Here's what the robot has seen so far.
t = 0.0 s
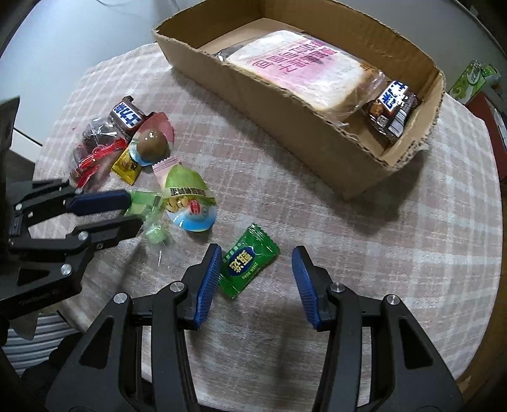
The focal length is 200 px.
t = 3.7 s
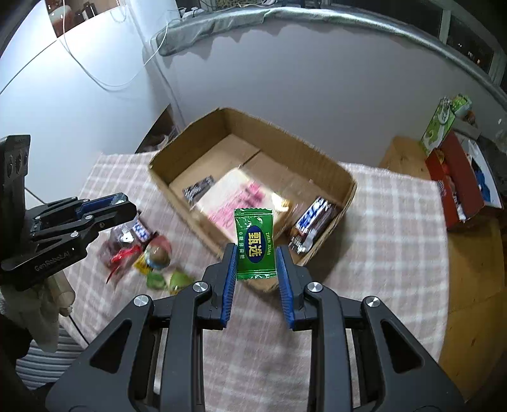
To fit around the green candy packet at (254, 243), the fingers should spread 2.2 cm.
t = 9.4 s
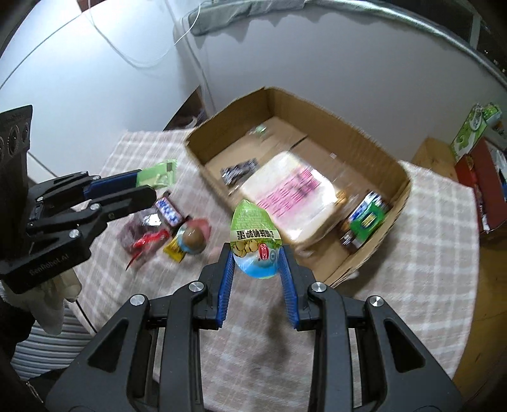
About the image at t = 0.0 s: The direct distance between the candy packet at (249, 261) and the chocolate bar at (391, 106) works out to 16.0 cm.
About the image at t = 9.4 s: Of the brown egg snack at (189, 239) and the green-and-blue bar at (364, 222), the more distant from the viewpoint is the brown egg snack.
